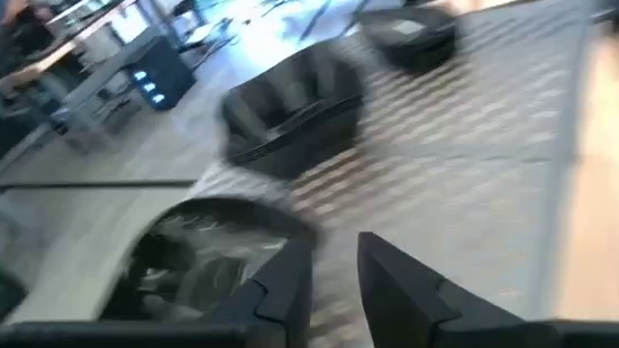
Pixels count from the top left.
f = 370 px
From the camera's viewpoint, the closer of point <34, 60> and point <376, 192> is point <376, 192>.
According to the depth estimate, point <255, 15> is three hundred ninety-three centimetres from the camera.
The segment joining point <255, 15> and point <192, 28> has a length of seventy-two centimetres.
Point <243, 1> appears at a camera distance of four hundred five centimetres.
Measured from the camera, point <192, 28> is four hundred one centimetres away.
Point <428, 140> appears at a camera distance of nineteen centimetres.
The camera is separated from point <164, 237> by eighteen centimetres.
